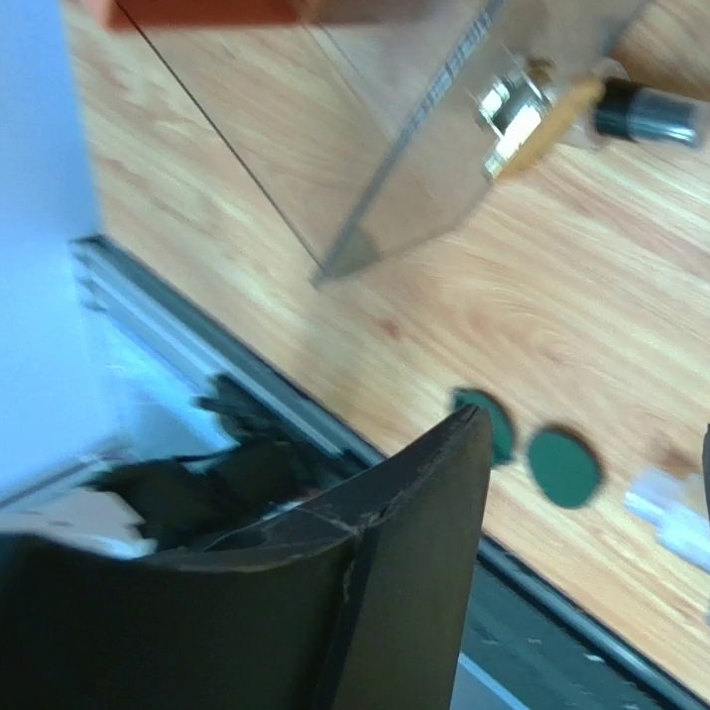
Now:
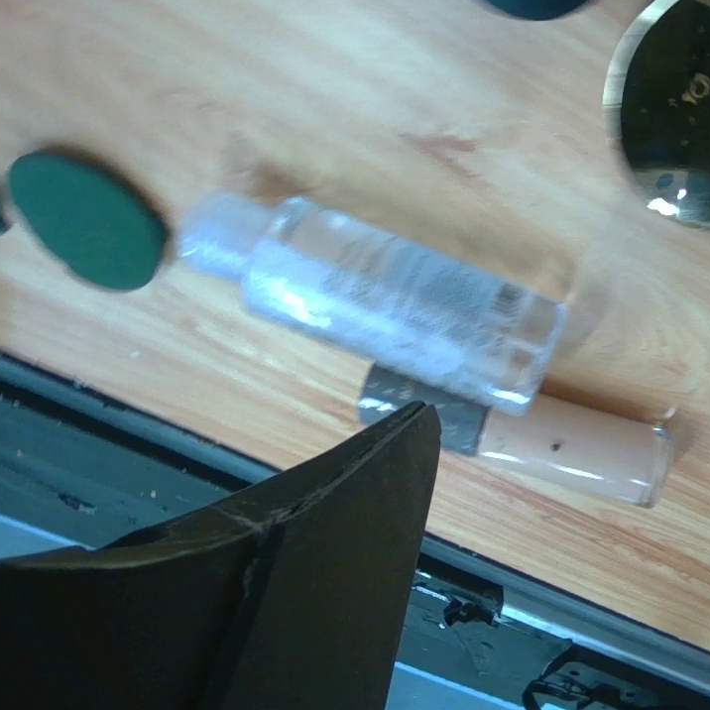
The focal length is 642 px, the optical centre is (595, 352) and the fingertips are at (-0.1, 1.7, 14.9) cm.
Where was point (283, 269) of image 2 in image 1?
[686, 521]
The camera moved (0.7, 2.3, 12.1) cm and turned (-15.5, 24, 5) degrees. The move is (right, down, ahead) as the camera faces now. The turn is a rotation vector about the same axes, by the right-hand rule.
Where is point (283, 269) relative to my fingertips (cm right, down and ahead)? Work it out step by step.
In image 1: (686, 521)
Lens distortion: small
With the camera's turn undone = (686, 521) rotated by (15.5, -24, -5) degrees = (419, 347)
Disparity in x = 419 - 283 = 136 px
Pixels from centre = 419 - 595 = -176 px
Depth = (focal length · move right - pixels from centre · move ahead) / disparity = (642 · 0.7 - (-176) · 12.1) / 136 = (449.4 - (-2129.6)) / 136 = 2579 / 136 = 19.0 cm
Right of the camera = (x - centre x) · depth / focal length = (283 - 595) · 19.0 / 642 = -9.2 cm
Down from the camera = (y - centre y) · depth / focal length = (269 - 352) · 19.0 / 642 = -2.5 cm
Offset = (right, down, depth) - fingertips = (-9.2, -2.5, 19.0) - (-0.1, 1.7, 14.9) = (-9.1, -4.2, 4.1) cm
Between the fingers? no
